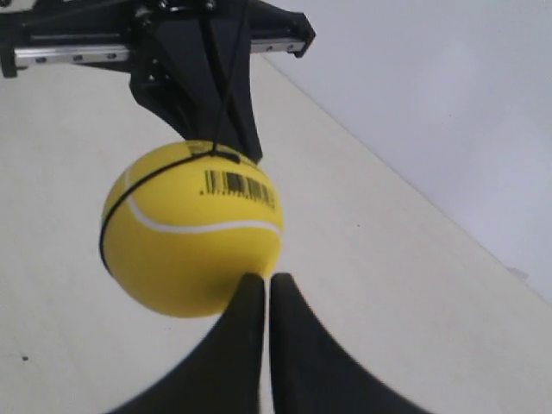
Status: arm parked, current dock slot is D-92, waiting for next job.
How long would a straight line from point column 453, row 152 to the ball at column 191, row 228 be? 52 centimetres.
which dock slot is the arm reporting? The arm is reporting dock slot D-92.
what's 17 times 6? 17 times 6 is 102.
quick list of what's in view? tennis ball, black mechanical parts, thin black cord, pale surface
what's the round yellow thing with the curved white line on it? a tennis ball
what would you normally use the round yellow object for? playing tennis
Which is farther away in this picture, the ball at column 191, row 228 or point column 442, row 355? Point column 442, row 355.
